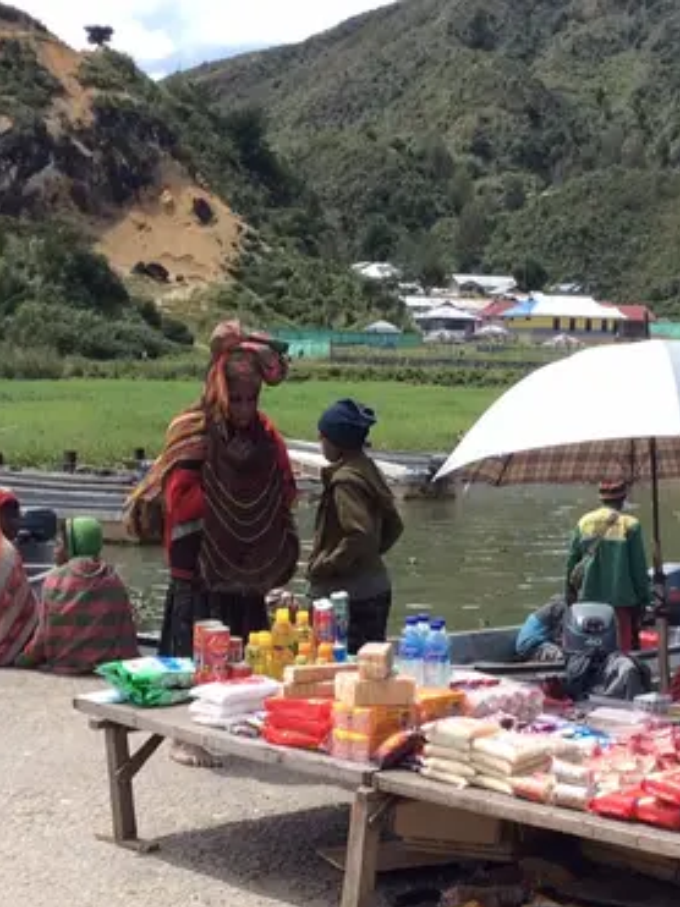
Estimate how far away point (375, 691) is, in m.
5.465
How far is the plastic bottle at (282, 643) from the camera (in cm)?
667.2
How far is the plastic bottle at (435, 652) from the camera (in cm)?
595.7
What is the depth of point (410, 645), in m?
6.047
